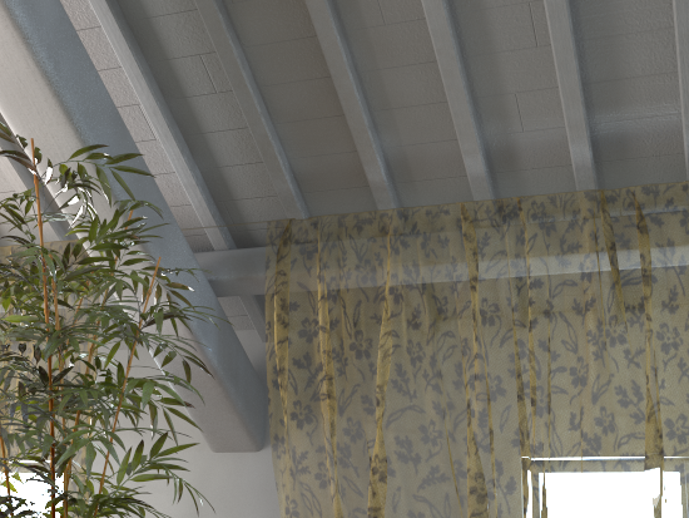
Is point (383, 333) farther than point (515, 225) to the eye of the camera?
Yes

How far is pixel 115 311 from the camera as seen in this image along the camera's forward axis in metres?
3.94

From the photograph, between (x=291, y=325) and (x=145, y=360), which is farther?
(x=291, y=325)

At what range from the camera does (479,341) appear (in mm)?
10995

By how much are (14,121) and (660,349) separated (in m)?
7.54

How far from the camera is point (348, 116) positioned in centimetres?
458

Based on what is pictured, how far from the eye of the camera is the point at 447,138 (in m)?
4.68

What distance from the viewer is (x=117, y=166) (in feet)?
13.2

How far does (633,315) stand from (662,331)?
33cm

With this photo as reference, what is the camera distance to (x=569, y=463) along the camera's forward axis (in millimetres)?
10329

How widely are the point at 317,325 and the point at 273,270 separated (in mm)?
787

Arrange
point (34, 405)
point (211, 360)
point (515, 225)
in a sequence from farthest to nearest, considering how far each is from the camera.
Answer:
point (515, 225), point (211, 360), point (34, 405)

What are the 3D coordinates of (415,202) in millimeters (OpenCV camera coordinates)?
(311, -250, 4984)

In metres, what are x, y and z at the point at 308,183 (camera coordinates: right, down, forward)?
(-0.16, -0.34, 4.99)

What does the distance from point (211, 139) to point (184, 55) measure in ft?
1.50

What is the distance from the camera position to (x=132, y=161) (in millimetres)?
4508

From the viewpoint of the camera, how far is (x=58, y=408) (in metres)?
3.59

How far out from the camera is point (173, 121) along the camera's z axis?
4812 mm

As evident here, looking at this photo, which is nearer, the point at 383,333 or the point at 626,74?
the point at 626,74

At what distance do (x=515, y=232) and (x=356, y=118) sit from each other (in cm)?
660

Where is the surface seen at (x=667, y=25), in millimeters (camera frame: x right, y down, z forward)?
(1159, -840, 4142)

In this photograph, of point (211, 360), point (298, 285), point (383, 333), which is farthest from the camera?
point (383, 333)

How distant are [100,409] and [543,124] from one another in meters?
2.10
